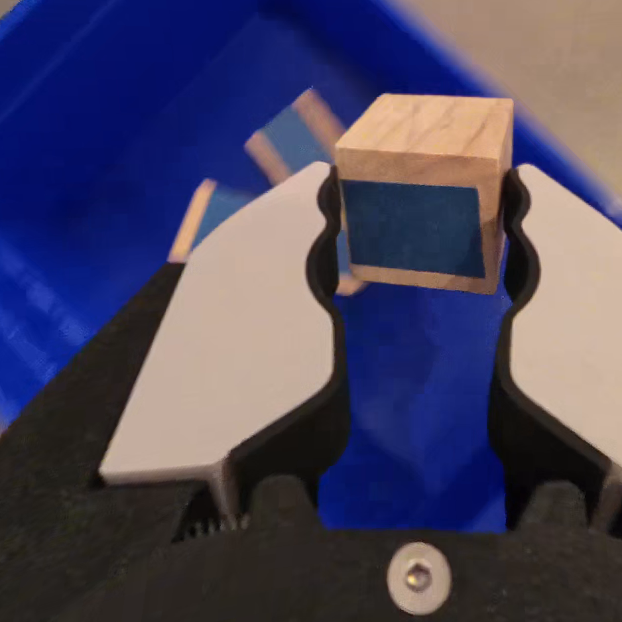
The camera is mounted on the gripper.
Operator: Depth estimate for the surface at (157,320), please. (in mm)
Robot: 90
Operator: Camera distance of the surface at (603,54), in mm?
Robot: 245
Operator: Let me know the depth of the surface at (99,242). (in mm)
Robot: 335
Operator: Which one's nearer, the blue bin @ (77,119) or the small wooden cube @ (426,191)?
Robot: small wooden cube
Operator: From the surface at (603,54), how far is the blue bin @ (77,119), in mm?
Robot: 276
Operator: 400 millimetres: is the surface at (167,53) farther than that from the camera? Write 1 for yes and 0 for no.
Robot: 0
